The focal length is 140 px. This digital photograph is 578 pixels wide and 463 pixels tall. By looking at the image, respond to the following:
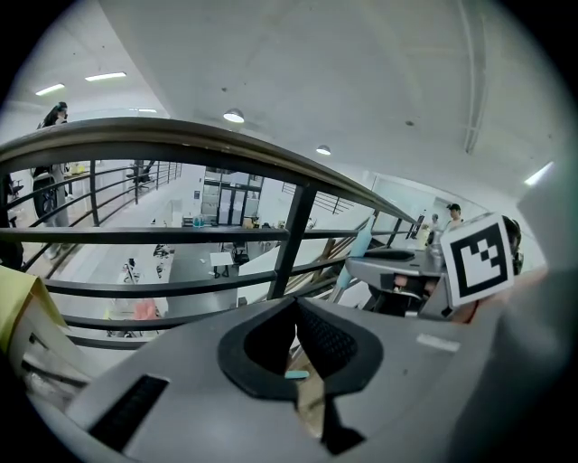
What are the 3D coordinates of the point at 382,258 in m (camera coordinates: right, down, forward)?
(0.140, 0.042, 0.188)

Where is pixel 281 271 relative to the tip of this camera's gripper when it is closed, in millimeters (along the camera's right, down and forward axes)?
(-47, 99, 388)

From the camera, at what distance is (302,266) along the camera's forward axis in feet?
1.998

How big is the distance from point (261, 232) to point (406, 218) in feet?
5.527

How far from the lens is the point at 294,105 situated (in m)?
2.941

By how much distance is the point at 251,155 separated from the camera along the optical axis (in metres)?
0.259

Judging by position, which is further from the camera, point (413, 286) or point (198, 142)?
point (198, 142)

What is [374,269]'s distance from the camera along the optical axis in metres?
0.146

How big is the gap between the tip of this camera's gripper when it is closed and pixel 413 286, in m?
0.122

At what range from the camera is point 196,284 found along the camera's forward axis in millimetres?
352

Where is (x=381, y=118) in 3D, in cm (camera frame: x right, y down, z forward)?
(204.0, -255.6, 225.8)

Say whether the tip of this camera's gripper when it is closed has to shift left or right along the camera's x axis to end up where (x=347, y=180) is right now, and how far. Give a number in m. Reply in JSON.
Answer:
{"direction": "right", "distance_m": 0.191}

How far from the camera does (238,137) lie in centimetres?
22.9

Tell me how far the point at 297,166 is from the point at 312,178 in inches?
2.65

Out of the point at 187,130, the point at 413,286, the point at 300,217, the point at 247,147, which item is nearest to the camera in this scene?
the point at 413,286

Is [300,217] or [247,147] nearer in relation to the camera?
[247,147]

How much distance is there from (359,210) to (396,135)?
2177mm

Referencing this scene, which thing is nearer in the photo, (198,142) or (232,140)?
(198,142)

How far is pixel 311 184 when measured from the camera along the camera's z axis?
38.7cm

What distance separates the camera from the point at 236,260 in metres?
4.801

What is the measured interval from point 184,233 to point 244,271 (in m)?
2.331

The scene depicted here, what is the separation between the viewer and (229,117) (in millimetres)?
2622

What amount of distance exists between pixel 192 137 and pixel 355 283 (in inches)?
60.73

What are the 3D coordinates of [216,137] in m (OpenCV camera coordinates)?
(-0.141, -0.175, 0.208)

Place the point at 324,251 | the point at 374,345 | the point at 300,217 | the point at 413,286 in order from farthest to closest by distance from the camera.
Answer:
the point at 324,251
the point at 300,217
the point at 413,286
the point at 374,345

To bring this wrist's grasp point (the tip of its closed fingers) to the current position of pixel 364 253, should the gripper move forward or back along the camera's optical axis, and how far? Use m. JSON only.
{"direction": "forward", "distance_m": 0.077}

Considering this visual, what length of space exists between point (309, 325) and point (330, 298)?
156 millimetres
